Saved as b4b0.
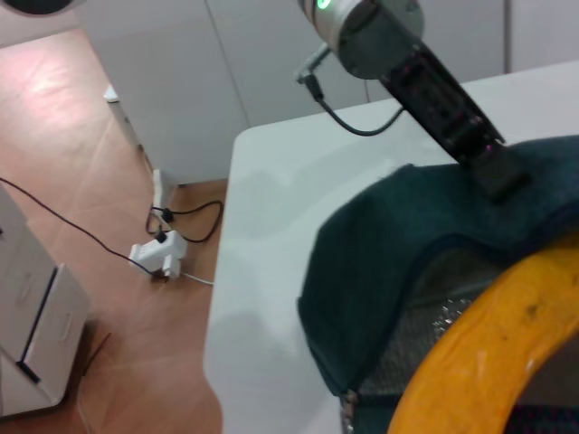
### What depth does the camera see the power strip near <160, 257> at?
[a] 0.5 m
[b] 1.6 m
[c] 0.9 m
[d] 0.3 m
b

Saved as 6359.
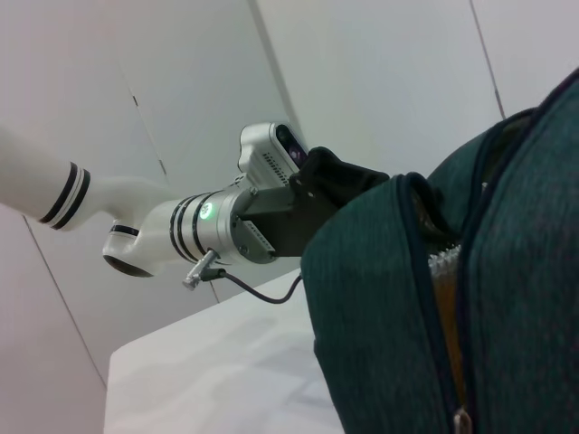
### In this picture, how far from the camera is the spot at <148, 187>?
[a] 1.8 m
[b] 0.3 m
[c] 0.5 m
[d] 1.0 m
c

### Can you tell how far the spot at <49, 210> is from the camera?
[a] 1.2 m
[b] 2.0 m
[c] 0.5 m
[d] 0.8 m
c

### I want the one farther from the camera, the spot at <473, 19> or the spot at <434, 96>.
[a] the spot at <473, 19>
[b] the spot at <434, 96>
b

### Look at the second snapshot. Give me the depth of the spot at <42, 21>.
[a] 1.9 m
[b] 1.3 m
b

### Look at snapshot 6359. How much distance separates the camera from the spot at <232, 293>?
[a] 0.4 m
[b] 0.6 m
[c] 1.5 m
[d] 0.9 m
c

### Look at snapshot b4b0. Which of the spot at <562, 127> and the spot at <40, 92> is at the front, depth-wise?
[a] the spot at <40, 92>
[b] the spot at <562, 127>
b

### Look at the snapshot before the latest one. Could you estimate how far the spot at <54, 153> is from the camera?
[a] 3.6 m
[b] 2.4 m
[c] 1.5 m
b

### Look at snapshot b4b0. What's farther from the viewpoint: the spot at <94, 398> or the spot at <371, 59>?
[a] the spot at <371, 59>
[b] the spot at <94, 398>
b

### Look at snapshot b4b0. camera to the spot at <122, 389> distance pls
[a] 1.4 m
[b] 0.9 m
a

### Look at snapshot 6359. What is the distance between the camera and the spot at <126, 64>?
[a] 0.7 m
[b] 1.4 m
b

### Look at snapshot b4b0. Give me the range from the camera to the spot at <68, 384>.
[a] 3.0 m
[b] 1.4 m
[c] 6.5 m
b

